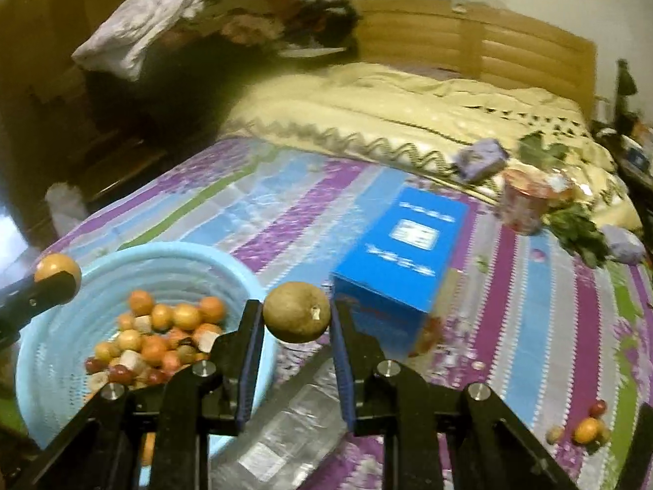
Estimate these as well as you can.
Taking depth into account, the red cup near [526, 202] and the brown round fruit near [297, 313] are 60.8 centimeters apart.
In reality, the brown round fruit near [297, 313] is 2.6 centimeters wide.
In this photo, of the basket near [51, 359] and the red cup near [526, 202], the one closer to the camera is the basket.
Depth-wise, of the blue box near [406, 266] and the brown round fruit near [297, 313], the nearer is the brown round fruit.
